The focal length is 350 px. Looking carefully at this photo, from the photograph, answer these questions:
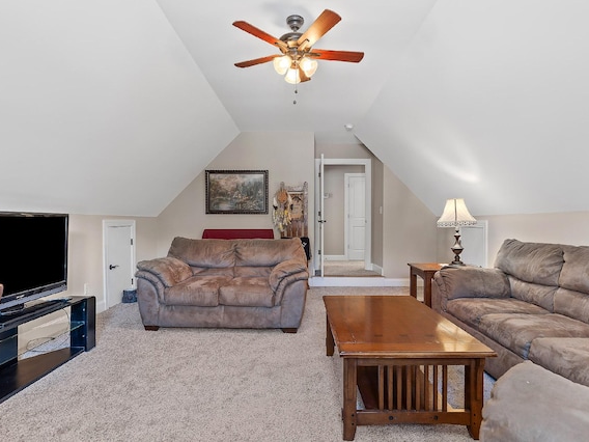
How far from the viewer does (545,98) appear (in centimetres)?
224

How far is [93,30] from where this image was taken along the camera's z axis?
217cm

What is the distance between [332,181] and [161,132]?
4965 mm

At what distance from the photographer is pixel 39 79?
211 centimetres

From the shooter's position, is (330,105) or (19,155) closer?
(19,155)

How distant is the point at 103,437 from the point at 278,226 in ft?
13.1

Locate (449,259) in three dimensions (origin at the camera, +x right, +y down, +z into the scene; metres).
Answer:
(2.34, 0.59, 5.25)

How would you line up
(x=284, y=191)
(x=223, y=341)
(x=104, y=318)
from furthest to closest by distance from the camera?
(x=284, y=191) → (x=104, y=318) → (x=223, y=341)

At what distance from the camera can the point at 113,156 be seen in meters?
3.36

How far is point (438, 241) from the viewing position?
565cm

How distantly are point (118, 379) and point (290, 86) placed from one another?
10.2 feet

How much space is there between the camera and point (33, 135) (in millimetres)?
2383

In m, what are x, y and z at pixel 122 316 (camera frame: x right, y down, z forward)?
(-1.84, 1.03, 3.80)

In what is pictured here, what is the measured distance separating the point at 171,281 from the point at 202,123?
2.05 m

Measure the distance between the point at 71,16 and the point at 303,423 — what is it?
8.43 ft

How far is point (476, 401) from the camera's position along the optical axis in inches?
67.1

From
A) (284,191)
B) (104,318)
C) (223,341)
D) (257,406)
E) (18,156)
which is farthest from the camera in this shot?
(284,191)

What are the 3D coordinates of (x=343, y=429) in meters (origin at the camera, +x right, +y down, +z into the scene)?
(0.24, 1.02, 1.73)

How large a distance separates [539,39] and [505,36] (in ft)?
0.71

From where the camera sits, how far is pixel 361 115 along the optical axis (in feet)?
15.4

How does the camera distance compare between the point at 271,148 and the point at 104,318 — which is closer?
the point at 104,318

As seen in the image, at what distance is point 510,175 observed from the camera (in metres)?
3.22

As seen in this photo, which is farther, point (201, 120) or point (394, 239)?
point (394, 239)
